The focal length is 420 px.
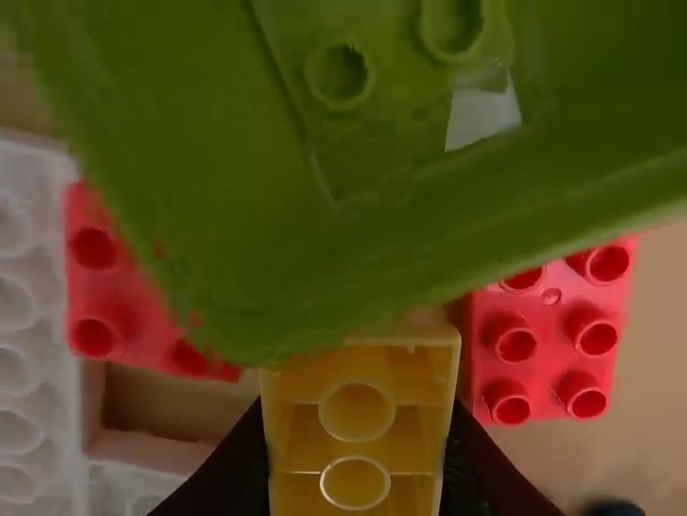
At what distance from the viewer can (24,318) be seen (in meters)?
0.085

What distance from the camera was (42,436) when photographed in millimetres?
95

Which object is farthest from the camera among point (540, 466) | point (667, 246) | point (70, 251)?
point (540, 466)

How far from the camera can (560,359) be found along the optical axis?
0.087m

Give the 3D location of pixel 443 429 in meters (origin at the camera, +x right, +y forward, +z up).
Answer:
(0.016, 0.073, -0.029)

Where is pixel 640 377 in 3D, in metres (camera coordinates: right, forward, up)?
(0.072, 0.104, -0.029)

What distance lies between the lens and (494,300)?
8.2 centimetres

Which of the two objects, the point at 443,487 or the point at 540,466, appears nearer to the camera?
the point at 443,487

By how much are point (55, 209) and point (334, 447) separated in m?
0.068

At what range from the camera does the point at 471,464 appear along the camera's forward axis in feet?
0.201

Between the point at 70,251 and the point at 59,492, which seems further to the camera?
the point at 59,492

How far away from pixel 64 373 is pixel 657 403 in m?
0.143

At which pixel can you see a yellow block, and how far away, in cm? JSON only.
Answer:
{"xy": [360, 413], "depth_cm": 7.3}

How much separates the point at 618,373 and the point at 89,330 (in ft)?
0.391

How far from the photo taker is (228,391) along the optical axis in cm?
10.3

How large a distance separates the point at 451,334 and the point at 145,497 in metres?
0.085

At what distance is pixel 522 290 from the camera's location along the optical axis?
0.081 meters

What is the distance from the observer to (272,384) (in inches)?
2.76
